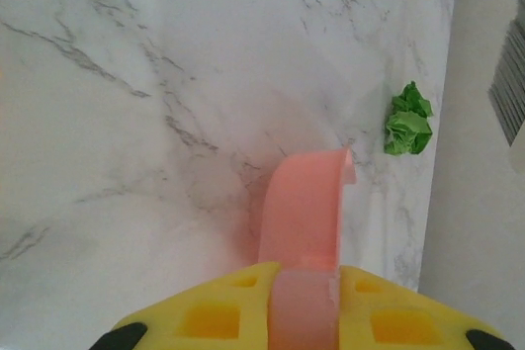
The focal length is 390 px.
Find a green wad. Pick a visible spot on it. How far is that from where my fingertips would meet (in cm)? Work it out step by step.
Where the fingertips would meet: pixel (307, 286), depth: about 9.5 cm
Green wad: pixel (408, 132), depth: about 33.9 cm
Ahead = object depth - fingertip depth = 33.9 - 9.5 = 24.4 cm
Right of the fingertips: about 9.2 cm
Down from the fingertips: about -5.8 cm
Straight-line distance = sqrt(ahead^2 + right^2 + down^2) = sqrt(24.4^2 + 9.2^2 + (-5.8)^2) = 26.7 cm
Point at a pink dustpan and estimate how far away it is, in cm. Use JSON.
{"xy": [307, 342], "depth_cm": 7.1}
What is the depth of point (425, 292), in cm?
59.5
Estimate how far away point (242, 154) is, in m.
0.18
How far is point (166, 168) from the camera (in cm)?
14.0
